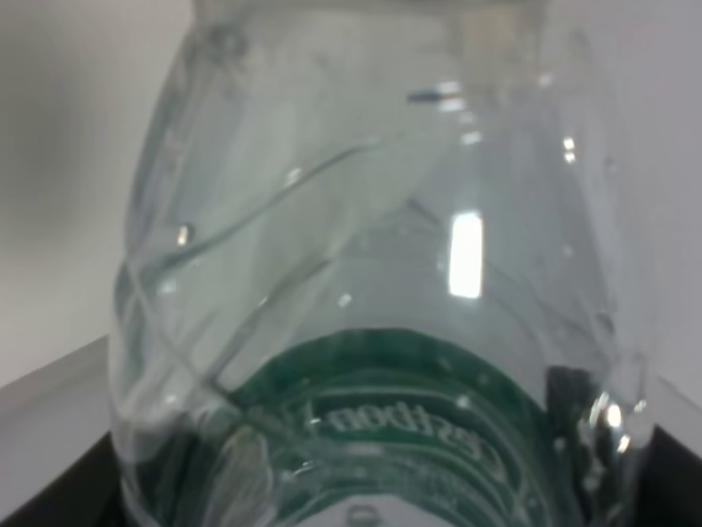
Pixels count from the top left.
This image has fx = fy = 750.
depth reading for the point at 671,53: 14 inches
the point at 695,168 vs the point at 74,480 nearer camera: The point at 74,480
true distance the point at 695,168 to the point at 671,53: 2 inches
